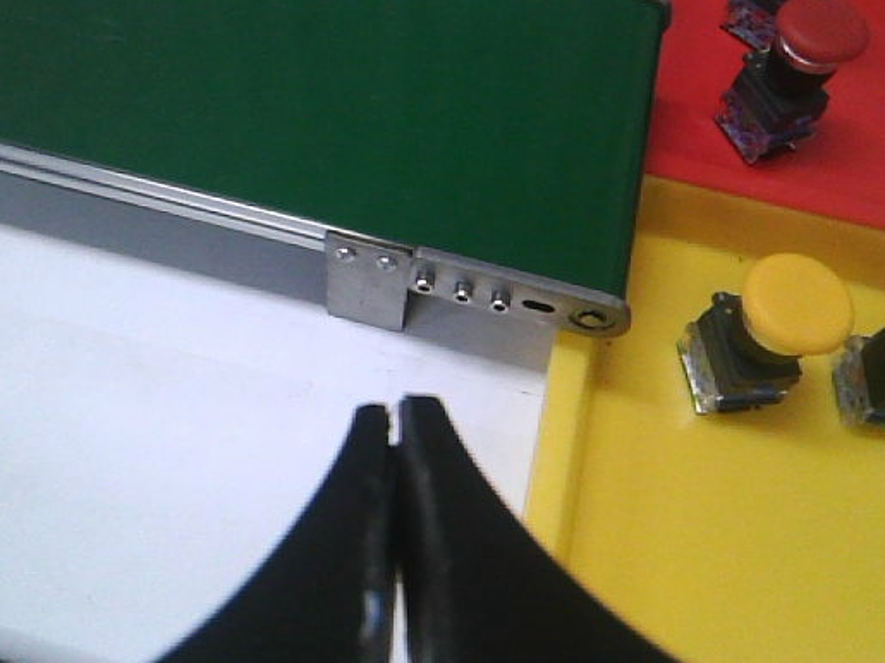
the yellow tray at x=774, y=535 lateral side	right
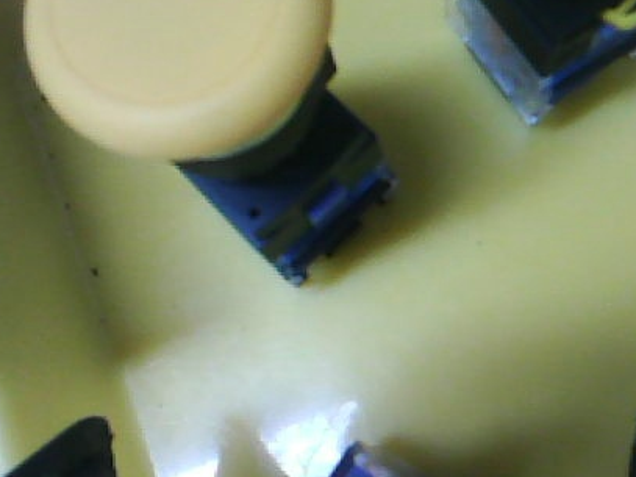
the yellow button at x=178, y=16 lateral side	left
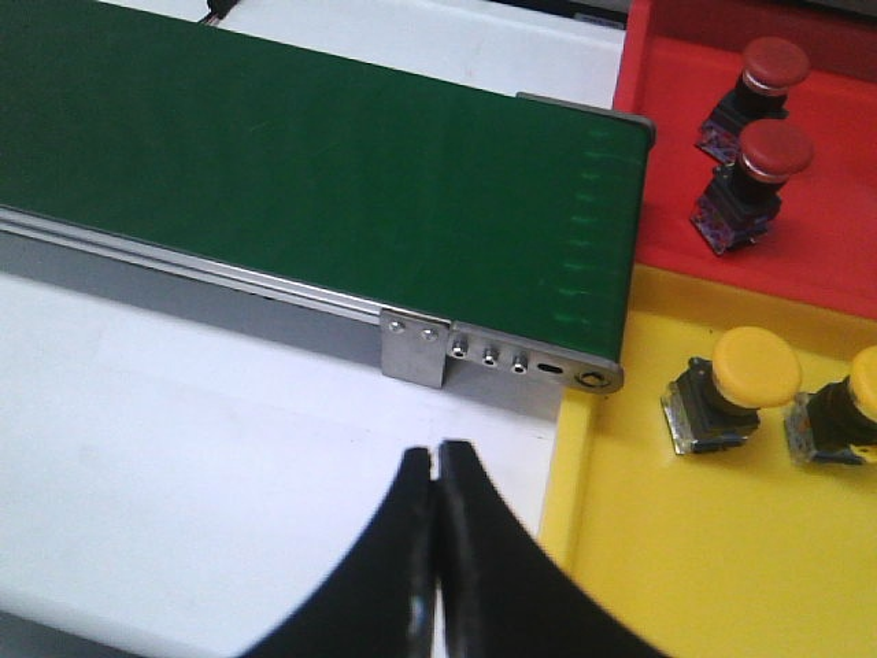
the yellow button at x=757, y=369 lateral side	right
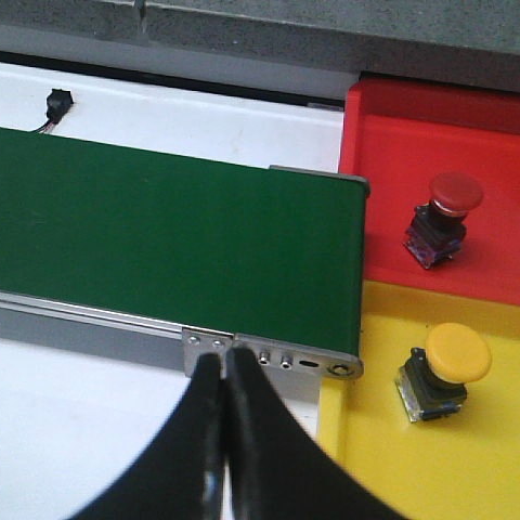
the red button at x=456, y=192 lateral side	right
